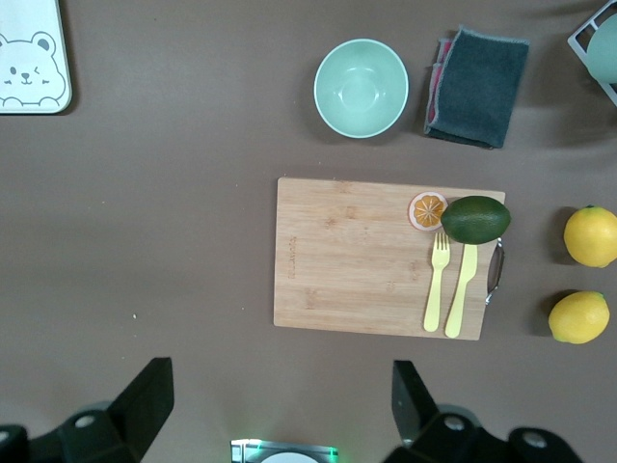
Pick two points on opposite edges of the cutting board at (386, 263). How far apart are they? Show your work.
Real size ≈ 23.9 cm
Endpoints: (382, 334), (391, 184)
Size in the image = sqrt((391 - 382)^2 + (334 - 184)^2) = 150 px
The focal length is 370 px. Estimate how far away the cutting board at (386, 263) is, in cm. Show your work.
Depth = focal length * real size / size in the image = 370 * 23.9 / 150 = 59.0 cm
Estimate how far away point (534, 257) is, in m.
0.563
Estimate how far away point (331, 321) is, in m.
0.595
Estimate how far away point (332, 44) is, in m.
0.512
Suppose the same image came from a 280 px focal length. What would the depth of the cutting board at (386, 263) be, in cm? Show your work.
Depth = focal length * real size / size in the image = 280 * 23.9 / 150 = 44.6 cm
